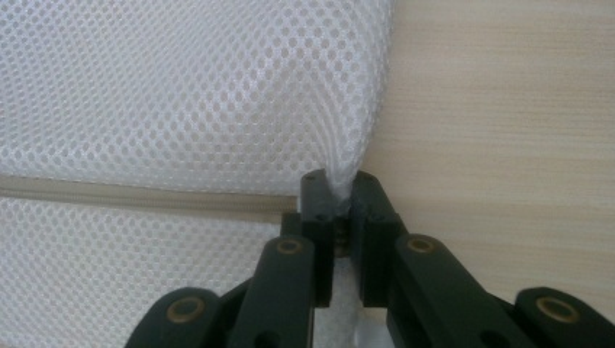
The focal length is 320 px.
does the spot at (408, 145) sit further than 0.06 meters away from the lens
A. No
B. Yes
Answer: B.
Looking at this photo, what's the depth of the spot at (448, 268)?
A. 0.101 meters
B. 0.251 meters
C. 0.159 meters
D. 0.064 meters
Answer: D.
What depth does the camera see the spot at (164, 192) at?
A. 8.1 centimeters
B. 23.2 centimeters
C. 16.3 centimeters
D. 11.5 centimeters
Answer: D.
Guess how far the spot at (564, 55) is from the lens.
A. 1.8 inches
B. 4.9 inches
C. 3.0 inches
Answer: B.
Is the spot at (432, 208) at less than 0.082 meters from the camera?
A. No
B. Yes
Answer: A.
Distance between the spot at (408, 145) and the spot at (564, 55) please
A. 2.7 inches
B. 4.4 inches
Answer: A.
